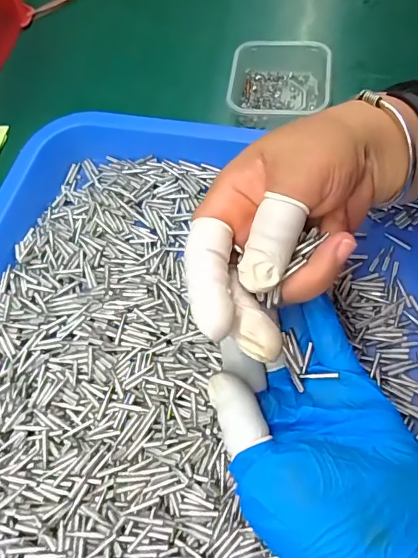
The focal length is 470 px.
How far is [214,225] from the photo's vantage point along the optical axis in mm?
200

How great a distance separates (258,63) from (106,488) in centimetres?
33.2

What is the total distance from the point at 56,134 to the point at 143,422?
0.717 ft

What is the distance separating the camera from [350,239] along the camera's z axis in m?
0.200

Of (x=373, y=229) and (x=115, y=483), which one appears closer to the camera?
(x=115, y=483)

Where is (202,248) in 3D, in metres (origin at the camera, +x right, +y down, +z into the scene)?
(-0.002, -0.014, 0.194)

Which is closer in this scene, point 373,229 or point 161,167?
point 373,229

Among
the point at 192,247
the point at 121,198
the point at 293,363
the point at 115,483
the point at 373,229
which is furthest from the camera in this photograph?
the point at 121,198

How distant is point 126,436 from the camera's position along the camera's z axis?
0.285 meters

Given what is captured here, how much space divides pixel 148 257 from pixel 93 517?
15.2 centimetres

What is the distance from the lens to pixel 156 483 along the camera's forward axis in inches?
10.72

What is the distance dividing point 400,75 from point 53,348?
1.146 feet

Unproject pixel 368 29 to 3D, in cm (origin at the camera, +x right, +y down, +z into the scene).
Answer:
(15.4, -24.1, 41.2)

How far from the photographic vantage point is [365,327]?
0.287 meters

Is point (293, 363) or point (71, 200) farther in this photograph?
point (71, 200)

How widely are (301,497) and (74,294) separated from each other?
8.00 inches

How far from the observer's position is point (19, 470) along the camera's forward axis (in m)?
0.279

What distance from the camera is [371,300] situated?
0.297 metres

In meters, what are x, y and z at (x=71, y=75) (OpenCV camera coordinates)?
(-0.129, -0.194, 0.429)

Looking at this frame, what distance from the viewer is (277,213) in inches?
7.46

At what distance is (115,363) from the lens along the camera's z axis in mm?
297

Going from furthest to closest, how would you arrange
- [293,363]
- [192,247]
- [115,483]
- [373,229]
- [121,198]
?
[121,198], [373,229], [115,483], [293,363], [192,247]

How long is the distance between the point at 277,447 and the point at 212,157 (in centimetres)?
21.8
